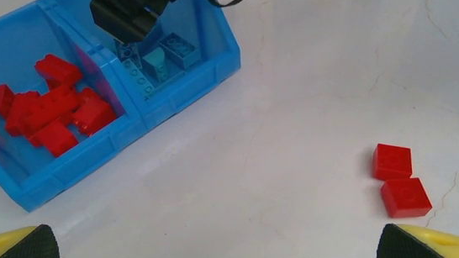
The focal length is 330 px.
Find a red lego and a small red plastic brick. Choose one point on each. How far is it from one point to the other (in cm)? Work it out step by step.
Red lego: at (405, 198), depth: about 30.6 cm
Small red plastic brick: at (392, 160), depth: about 33.3 cm
Gap across the image: about 3.2 cm
Depth gap = 33.3 - 30.6 = 2.7 cm
Total distance = sqrt(gap across the image^2 + depth gap^2) = sqrt(3.2^2 + 2.7^2) = 4.2 cm
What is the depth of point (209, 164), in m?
0.382
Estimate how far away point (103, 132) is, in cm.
36.0
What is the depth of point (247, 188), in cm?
35.7
